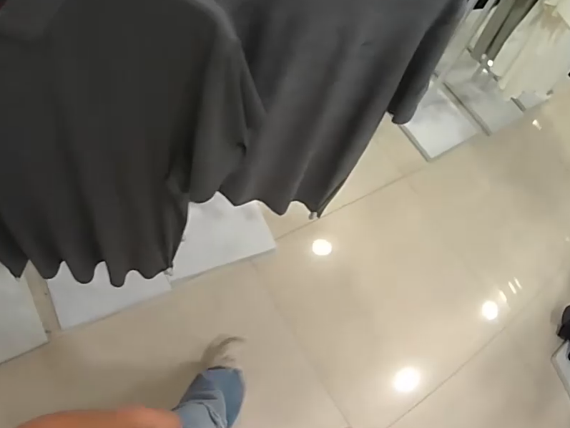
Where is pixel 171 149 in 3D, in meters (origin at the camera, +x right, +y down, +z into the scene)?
(-0.134, -0.076, 0.503)

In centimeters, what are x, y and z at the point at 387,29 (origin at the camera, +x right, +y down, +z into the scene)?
(16.2, -28.6, 62.9)

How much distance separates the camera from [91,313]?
51.92 inches

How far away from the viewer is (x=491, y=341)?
1.612 meters

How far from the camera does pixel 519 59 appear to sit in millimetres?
1319

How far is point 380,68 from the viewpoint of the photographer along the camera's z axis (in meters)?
0.704

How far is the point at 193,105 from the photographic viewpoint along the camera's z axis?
0.429m

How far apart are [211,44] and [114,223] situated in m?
0.394

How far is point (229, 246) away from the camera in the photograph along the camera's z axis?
1507 mm

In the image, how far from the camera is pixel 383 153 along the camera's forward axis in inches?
75.02

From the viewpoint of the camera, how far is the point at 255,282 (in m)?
1.502

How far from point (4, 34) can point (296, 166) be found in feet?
2.229

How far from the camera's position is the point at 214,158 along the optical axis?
0.512 m

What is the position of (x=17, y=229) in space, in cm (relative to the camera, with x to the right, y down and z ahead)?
(-44.8, 2.8, 63.9)
